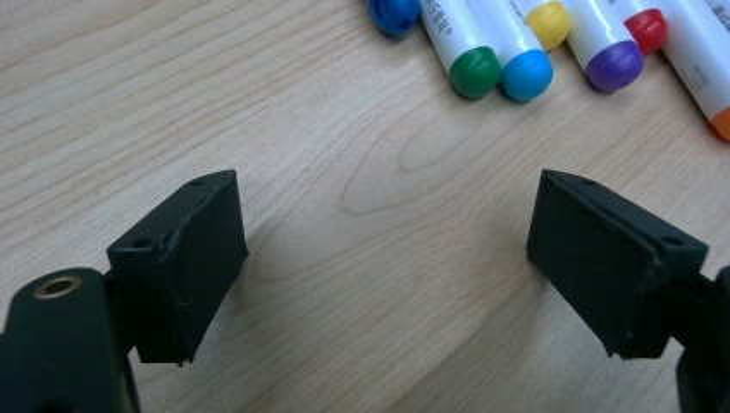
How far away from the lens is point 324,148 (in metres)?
0.11

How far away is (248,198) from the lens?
0.351 ft

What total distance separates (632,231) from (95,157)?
13.8 centimetres

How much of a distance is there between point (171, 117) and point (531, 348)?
0.12 m

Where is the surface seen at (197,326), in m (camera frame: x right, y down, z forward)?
(-0.032, 0.023, 0.070)

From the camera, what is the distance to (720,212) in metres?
0.11

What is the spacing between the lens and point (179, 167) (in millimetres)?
111

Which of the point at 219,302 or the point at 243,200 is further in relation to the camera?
the point at 243,200

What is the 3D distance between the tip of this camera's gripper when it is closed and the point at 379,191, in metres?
0.001

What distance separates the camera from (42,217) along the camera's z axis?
0.10 metres

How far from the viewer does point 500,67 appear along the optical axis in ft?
0.38

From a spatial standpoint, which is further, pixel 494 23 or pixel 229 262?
pixel 494 23

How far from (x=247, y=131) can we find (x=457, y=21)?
0.245 ft

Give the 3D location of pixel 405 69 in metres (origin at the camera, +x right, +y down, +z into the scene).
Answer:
(0.014, -0.047, 0.127)

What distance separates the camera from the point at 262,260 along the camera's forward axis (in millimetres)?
100

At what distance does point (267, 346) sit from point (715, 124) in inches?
5.82

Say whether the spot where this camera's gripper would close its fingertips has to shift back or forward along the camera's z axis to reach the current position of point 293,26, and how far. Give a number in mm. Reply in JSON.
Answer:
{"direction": "forward", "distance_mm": 27}

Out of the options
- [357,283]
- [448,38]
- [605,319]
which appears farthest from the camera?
[448,38]

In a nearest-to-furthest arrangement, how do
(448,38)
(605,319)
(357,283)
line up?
(605,319)
(357,283)
(448,38)

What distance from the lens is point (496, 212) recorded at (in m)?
0.11

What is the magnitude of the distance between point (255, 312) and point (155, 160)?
56 mm

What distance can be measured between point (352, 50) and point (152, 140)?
0.235 feet

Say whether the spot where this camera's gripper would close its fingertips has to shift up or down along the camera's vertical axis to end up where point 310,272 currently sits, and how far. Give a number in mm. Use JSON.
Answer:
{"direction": "down", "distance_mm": 22}

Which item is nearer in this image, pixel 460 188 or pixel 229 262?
pixel 229 262

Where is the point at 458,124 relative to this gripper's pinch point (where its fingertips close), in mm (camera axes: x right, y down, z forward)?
(25, -21, 11)

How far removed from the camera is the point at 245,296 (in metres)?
0.10

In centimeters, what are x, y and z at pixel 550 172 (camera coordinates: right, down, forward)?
(4.2, -0.8, 8.5)
